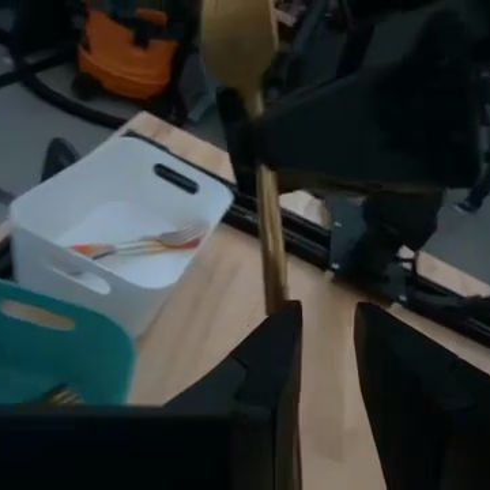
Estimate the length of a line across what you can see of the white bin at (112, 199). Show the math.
True size ≈ 16.2 cm
Opposite edges: (39, 186), (184, 269)
Size in pixels = √((184 − 39)² + (269 − 186)²) = 167 px
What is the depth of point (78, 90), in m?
2.24
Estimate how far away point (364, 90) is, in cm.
13.2
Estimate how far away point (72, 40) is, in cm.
248.1
